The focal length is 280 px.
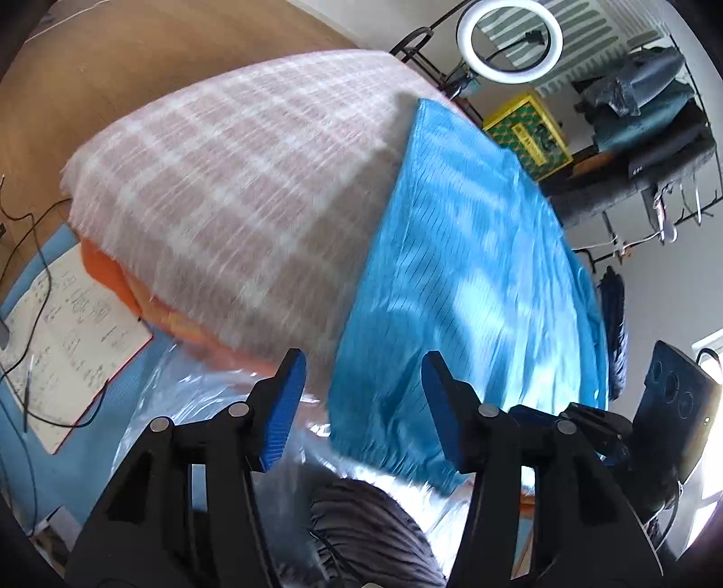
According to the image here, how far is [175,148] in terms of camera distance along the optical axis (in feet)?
0.428

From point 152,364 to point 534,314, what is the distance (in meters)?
0.498

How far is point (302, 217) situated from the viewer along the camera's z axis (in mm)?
165

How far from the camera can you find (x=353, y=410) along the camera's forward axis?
0.133m

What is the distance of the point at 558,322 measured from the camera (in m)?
0.367

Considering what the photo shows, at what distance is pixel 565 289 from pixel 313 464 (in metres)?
0.598

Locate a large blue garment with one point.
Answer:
[457,253]

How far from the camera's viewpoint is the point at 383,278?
163mm

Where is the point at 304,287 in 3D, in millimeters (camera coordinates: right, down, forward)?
(-31, 1, 148)

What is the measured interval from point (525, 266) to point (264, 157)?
13.21 inches

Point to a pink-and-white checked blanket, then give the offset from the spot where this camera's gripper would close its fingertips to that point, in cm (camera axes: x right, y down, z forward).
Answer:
(234, 181), offset (-7.7, -9.8, 1.7)

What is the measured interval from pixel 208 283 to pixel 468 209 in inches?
9.69

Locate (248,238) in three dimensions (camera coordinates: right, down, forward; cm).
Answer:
(-6.1, -2.6, 14.0)

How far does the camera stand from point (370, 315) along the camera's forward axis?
0.151 m

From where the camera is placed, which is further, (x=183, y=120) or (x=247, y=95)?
(x=247, y=95)

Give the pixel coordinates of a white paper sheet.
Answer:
(72,334)

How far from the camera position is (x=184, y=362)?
31.2 cm

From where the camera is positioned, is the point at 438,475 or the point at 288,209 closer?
the point at 438,475

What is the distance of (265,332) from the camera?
0.129 m

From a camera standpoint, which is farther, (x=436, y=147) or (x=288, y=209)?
(x=436, y=147)

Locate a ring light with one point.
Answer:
(514, 40)
